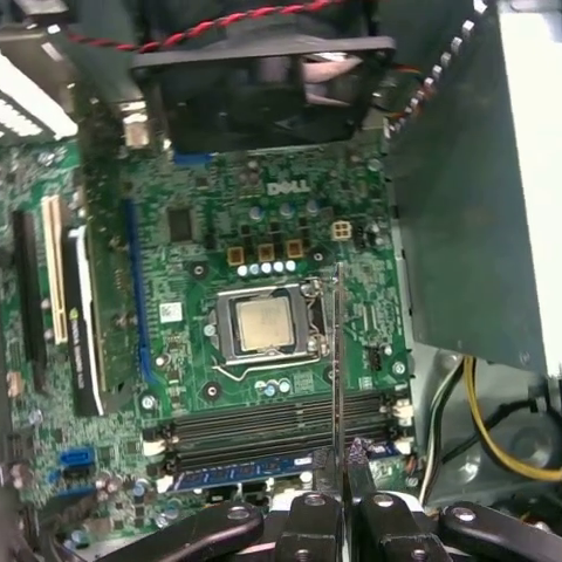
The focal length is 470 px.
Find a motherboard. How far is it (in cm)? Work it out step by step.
Position in the image: (168, 281)
Edge pixels: (3, 328), (400, 303)
Apparent span = √((400 − 3)² + (328 − 303)²) = 398 px
True span ≈ 24.5 cm
Depth = focal length × true span ÷ apparent span = 470 × 24.5 ÷ 398 = 28.9 cm
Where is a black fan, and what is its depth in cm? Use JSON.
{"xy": [278, 81], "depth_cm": 18.2}
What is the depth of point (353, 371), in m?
0.30
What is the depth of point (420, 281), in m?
0.28
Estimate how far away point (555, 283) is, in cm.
16.1
